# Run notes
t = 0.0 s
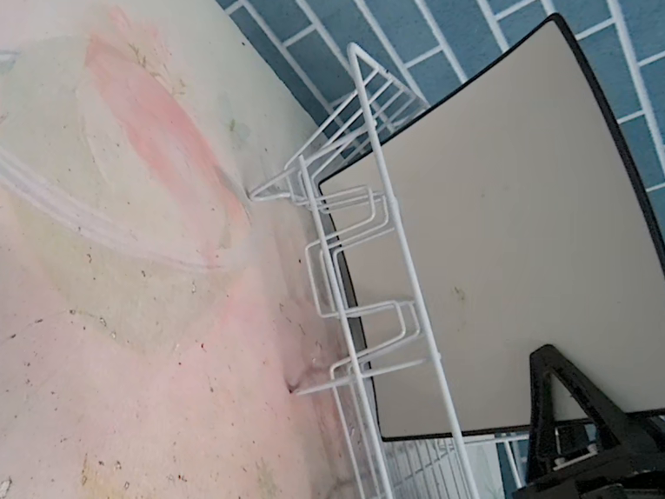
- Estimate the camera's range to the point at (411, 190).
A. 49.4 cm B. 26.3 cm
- A
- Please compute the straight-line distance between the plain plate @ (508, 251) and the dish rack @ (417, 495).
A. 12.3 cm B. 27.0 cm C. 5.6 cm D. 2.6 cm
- B
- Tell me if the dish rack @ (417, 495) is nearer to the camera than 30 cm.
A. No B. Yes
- A
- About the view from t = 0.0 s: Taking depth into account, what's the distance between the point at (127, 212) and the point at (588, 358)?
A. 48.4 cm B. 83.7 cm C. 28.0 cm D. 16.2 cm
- C
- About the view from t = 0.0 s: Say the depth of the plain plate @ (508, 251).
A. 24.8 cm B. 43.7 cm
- B
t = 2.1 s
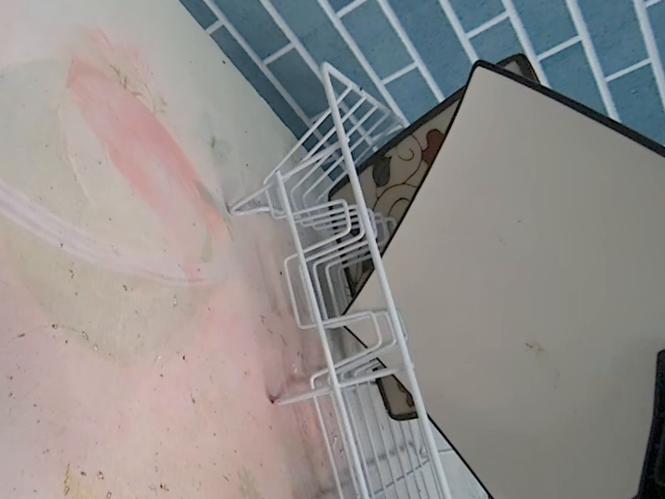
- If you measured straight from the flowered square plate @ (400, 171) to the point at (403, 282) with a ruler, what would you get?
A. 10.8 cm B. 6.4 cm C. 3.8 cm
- A
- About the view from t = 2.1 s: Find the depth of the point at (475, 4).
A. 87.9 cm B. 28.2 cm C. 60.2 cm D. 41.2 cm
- C
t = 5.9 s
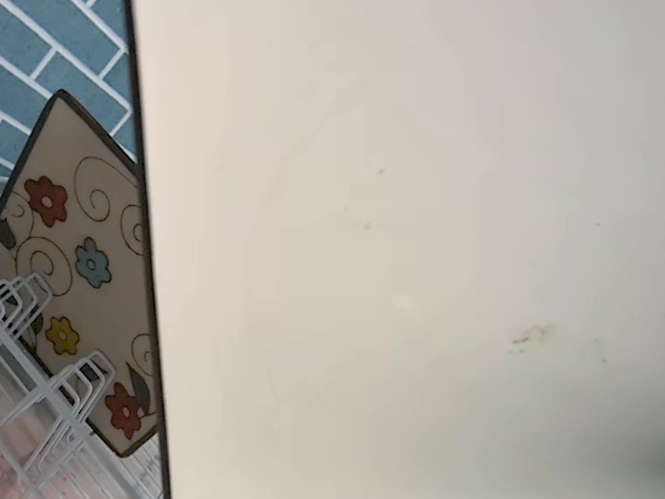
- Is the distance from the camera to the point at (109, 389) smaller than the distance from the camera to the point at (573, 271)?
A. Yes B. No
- B
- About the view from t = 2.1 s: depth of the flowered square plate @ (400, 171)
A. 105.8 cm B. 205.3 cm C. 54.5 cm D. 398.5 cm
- C
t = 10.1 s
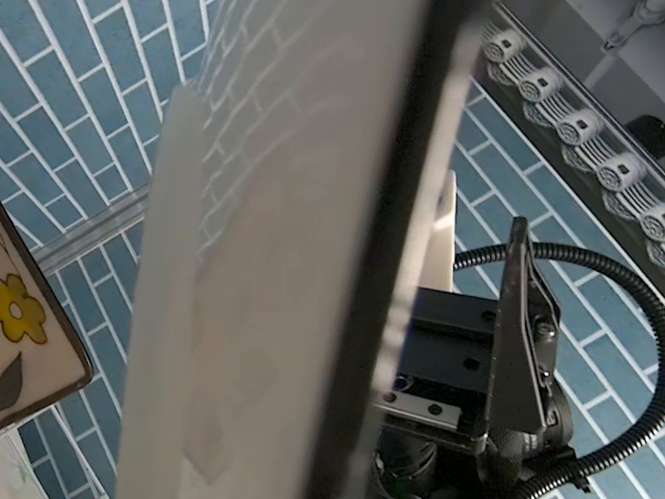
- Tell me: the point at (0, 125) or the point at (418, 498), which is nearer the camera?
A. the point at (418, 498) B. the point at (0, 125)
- A
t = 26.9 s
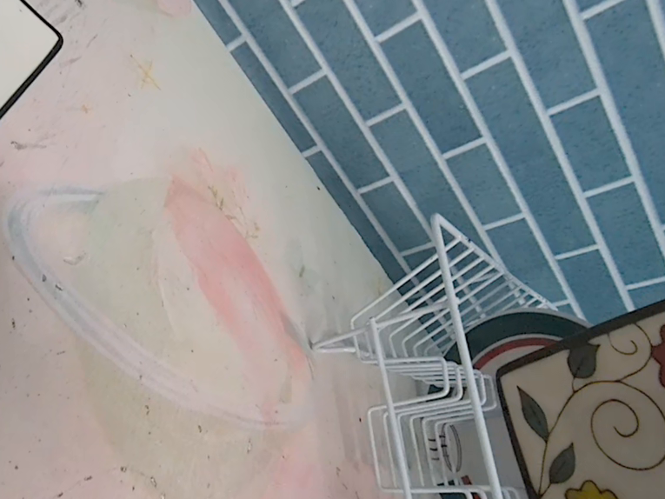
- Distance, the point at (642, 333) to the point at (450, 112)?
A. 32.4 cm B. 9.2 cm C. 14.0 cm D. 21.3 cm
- D
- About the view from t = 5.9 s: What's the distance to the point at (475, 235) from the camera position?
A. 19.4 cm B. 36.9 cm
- A
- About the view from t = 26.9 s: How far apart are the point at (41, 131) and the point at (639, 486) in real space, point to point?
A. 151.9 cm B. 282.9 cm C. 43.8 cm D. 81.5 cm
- C
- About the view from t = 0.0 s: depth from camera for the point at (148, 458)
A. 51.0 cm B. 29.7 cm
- B
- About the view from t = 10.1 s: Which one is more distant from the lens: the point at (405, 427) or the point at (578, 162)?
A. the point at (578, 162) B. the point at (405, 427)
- A
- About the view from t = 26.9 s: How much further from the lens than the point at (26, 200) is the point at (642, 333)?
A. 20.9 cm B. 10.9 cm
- A
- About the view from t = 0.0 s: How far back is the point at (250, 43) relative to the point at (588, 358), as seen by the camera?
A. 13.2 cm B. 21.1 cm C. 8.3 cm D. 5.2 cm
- B
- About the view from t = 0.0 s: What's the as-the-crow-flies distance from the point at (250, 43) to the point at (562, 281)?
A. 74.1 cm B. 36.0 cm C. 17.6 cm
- B
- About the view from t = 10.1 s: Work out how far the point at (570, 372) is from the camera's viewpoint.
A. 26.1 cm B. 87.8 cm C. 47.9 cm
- B
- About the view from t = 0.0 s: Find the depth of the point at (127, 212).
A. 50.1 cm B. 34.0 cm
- B
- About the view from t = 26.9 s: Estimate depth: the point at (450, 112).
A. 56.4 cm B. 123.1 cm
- A
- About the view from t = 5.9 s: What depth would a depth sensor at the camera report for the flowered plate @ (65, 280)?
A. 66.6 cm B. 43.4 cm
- B
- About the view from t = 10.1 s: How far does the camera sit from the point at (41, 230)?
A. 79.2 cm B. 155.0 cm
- A
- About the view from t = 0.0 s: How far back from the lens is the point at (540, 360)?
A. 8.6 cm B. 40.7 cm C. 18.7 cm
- B
